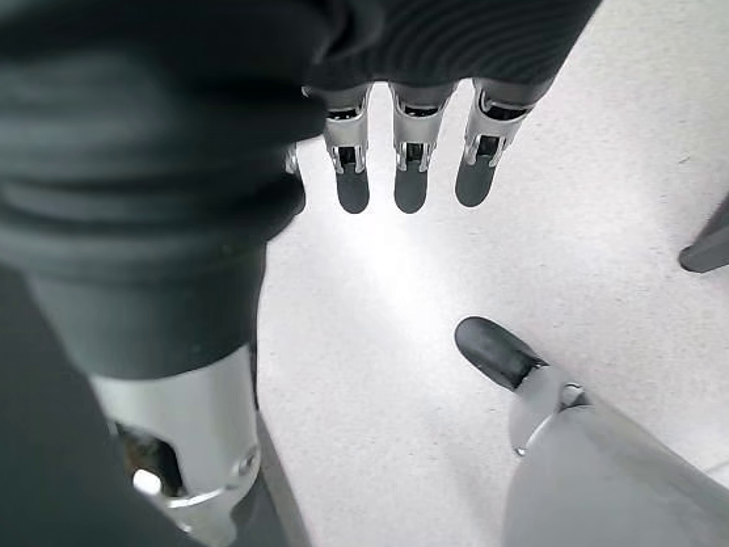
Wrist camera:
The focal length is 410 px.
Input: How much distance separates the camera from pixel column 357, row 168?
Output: About 17.7 centimetres from the camera.
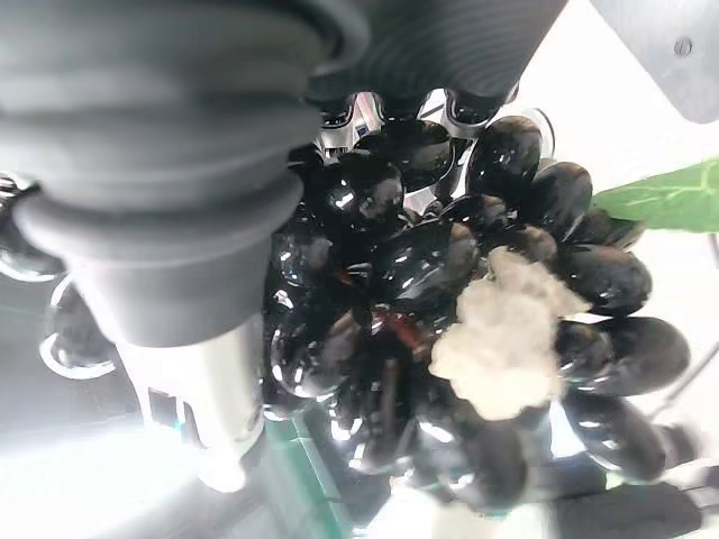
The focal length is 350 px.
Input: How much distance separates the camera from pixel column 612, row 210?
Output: About 12.3 centimetres from the camera.
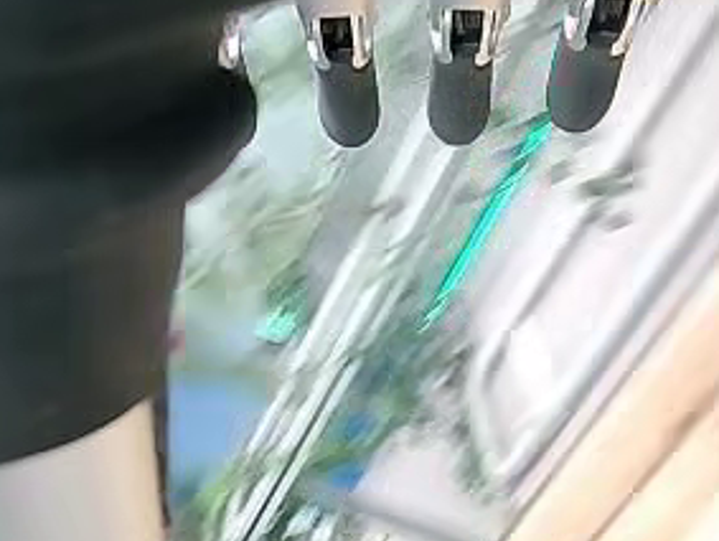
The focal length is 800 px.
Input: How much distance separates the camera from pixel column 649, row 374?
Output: About 62.0 centimetres from the camera.
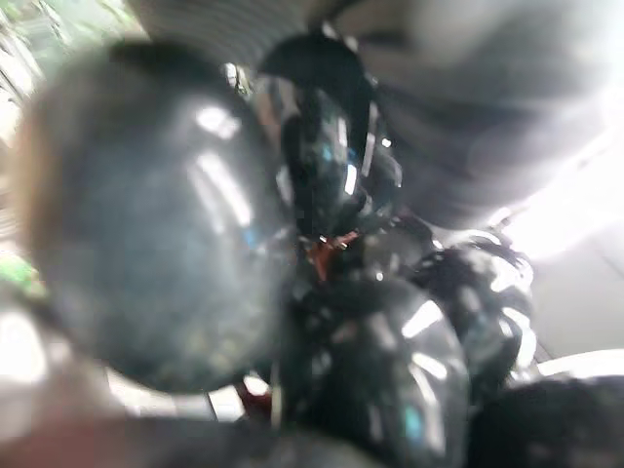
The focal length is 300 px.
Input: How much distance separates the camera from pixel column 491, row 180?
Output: About 6.0 centimetres from the camera.
